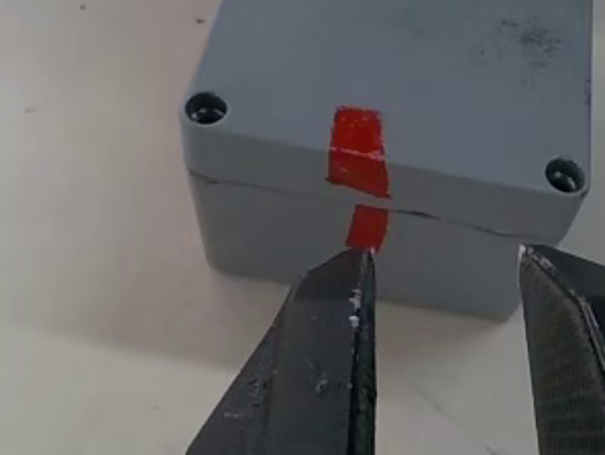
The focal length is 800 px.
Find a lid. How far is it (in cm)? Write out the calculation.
Position in the image: (404, 39)
Endpoints: (213, 25), (590, 95)
Size in the image = √((590 − 213)² + (95 − 25)²) = 383 px
Physical size ≈ 7.5 cm
Depth = focal length × physical size ÷ size in the image = 800 × 7.5 ÷ 383 = 15.7 cm
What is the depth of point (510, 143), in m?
0.148
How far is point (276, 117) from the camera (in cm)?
14.5
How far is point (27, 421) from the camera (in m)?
0.163
